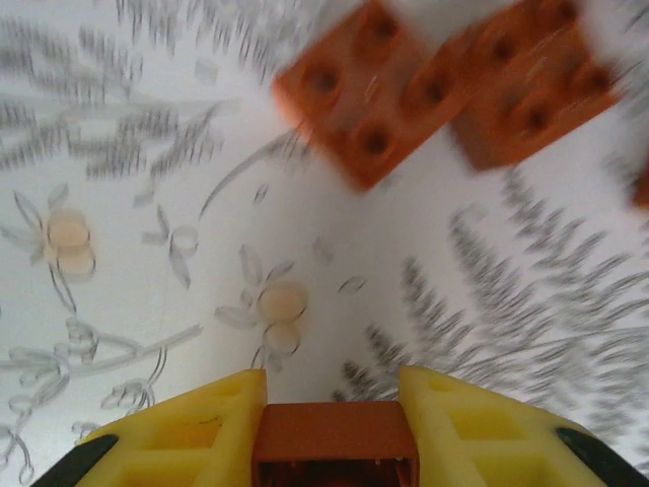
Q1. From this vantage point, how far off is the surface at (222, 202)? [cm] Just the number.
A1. 10.3

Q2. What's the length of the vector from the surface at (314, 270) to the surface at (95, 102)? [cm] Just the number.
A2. 7.0

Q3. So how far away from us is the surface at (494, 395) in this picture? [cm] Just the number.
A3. 7.5

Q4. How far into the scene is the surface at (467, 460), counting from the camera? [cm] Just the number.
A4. 5.6

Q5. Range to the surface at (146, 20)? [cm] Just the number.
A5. 9.8

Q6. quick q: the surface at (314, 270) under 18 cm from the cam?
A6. Yep

